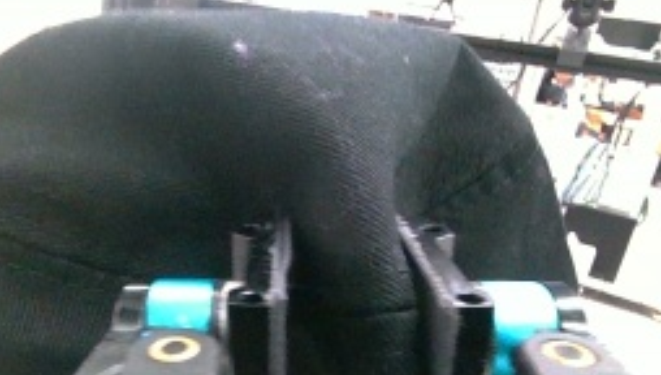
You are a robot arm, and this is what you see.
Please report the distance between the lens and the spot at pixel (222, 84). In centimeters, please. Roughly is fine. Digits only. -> 10
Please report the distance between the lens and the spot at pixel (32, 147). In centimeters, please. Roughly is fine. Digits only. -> 11
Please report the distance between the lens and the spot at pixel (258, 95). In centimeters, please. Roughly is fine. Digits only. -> 10
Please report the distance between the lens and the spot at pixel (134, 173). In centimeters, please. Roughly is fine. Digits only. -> 11
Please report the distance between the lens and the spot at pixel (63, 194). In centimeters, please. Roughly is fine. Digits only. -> 11
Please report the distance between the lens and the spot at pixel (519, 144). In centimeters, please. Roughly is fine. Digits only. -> 18
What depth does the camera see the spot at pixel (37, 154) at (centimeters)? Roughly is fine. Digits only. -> 11
